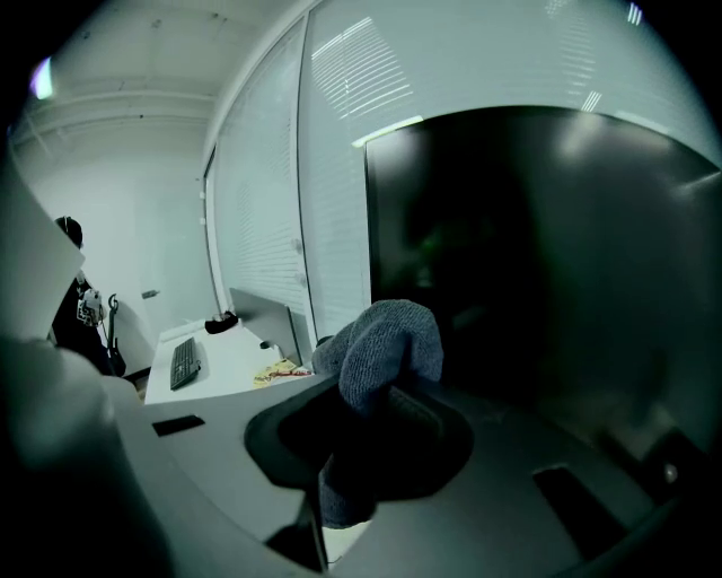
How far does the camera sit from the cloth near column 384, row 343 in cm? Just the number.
8.3
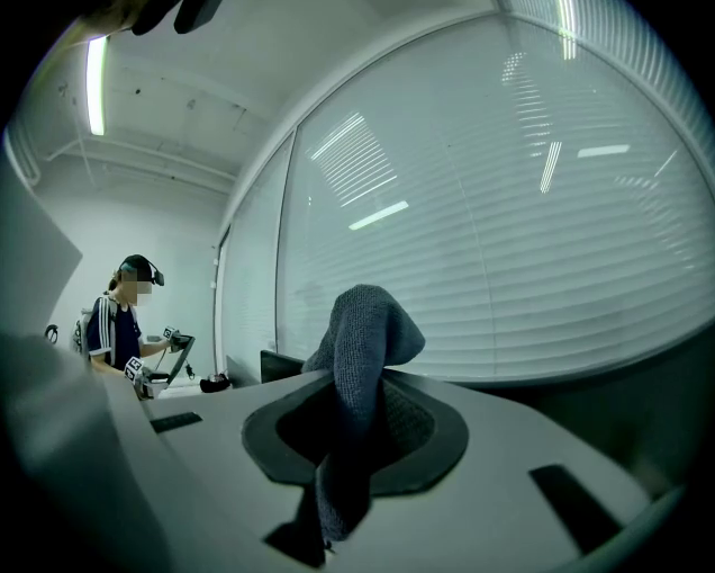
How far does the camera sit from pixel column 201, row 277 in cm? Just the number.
196.4
